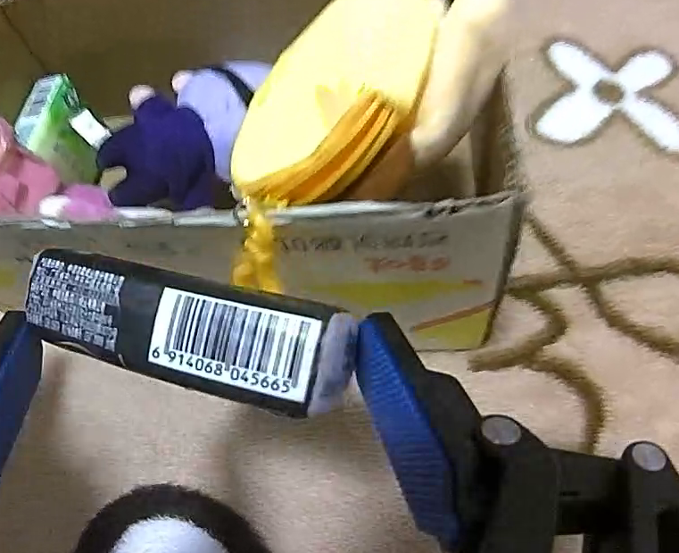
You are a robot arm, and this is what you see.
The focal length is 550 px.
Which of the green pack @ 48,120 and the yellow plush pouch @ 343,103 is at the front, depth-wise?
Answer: The yellow plush pouch
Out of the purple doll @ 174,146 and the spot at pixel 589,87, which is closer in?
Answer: The purple doll @ 174,146
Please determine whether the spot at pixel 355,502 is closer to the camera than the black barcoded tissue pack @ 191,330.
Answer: No
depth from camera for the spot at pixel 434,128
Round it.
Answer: 0.14m
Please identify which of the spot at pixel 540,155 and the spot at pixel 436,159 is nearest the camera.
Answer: The spot at pixel 436,159
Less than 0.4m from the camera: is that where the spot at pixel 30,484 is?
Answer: Yes
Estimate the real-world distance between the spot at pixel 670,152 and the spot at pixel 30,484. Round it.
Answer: 0.34m
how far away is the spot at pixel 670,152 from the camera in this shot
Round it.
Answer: 0.23m
